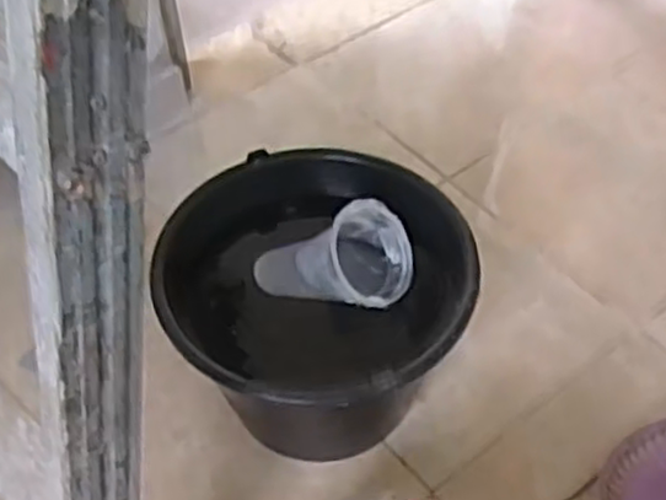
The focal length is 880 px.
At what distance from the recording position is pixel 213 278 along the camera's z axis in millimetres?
821

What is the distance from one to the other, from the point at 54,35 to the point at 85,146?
5.2 cm

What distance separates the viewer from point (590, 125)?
1116 mm

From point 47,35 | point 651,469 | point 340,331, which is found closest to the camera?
point 47,35

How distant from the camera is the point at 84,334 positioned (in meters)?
0.43

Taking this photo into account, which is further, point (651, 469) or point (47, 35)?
point (651, 469)

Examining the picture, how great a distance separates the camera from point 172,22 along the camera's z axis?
42.75 inches

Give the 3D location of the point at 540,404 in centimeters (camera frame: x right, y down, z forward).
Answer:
(20.9, 15.7, 86.8)

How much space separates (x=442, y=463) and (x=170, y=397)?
0.28 metres

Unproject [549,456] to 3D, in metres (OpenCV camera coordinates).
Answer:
(0.211, 0.202, 0.834)

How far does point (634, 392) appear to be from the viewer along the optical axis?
87.5 centimetres

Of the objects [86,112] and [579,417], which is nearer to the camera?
[86,112]

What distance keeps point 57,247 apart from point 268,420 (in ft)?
1.43

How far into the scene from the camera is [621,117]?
1128 millimetres

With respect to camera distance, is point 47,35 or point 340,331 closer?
point 47,35

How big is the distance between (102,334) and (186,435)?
17.13 inches

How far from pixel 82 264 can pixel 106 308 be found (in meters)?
0.03

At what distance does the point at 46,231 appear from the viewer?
0.39m

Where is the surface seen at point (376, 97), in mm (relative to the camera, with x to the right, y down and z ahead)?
(56, -192, 1152)

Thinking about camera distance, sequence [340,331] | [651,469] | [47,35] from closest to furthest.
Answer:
1. [47,35]
2. [651,469]
3. [340,331]

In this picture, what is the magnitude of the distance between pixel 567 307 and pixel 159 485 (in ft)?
1.52

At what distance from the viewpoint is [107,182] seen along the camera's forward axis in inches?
15.65

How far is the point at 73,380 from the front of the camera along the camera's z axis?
0.44 meters
